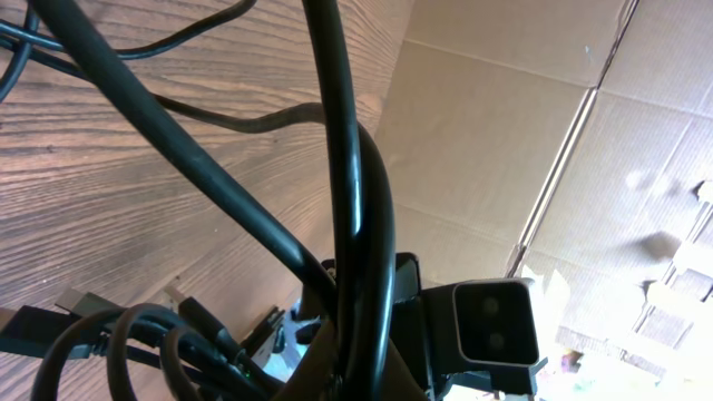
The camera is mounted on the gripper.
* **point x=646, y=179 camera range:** 0.79 m.
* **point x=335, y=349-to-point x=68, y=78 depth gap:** 0.10 m.
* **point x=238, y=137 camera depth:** 0.33 m.
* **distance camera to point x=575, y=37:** 0.76 m.
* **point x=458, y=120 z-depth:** 0.86 m.
